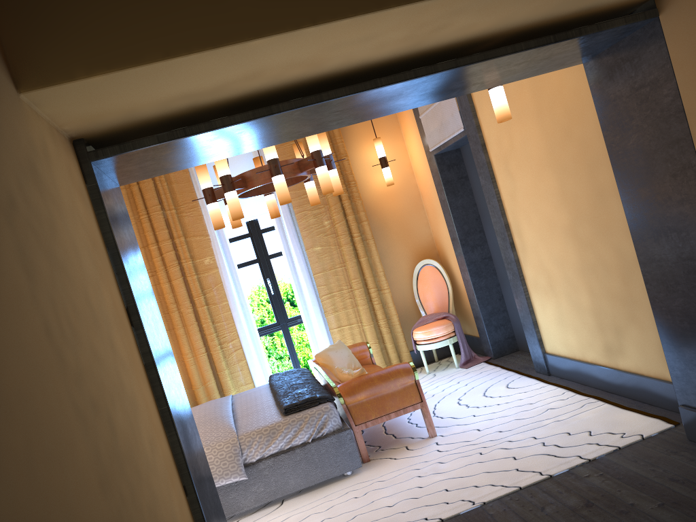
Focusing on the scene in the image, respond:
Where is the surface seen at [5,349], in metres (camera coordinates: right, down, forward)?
(-0.58, 0.13, 1.01)

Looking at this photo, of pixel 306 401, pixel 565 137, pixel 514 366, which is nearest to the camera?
pixel 565 137

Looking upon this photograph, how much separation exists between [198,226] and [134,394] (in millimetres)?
4512

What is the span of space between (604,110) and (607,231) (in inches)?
36.3

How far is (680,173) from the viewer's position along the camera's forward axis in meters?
2.78

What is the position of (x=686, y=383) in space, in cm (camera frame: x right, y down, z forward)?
(178, 58, 318)

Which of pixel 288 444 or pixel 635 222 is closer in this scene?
pixel 635 222

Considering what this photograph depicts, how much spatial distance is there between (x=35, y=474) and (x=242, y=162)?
19.6ft

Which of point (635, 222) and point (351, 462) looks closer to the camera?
point (635, 222)

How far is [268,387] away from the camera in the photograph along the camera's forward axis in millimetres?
5319

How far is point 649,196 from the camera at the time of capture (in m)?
3.02

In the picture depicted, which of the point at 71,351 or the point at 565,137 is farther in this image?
the point at 565,137

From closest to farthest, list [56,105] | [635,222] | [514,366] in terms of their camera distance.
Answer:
[56,105] < [635,222] < [514,366]

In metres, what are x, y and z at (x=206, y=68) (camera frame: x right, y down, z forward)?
(-0.44, -0.63, 1.86)

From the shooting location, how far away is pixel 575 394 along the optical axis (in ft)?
14.6

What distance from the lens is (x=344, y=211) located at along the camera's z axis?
6524mm

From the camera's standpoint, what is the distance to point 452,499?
11.1 feet

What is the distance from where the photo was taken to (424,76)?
2425 millimetres

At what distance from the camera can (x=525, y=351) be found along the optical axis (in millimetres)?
6063

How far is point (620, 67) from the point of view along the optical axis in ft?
9.65

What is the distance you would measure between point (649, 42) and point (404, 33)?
134cm

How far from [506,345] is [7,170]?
5476 mm

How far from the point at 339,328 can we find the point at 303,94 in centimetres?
425
